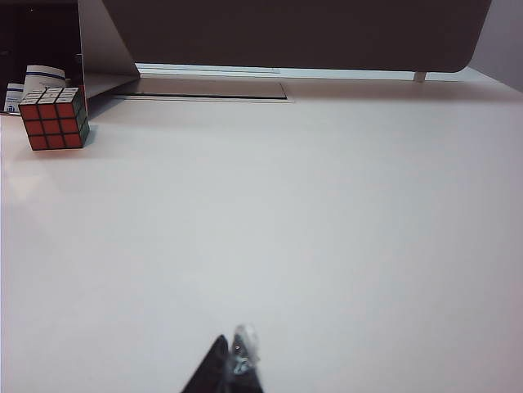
**Determine the axial distance between the fingertips and the cube at (53, 114).**
about 35.2 centimetres

**Where is the cube at (53, 114) left-right relative to the gripper fingers, and how far?**
24.6 centimetres to the left

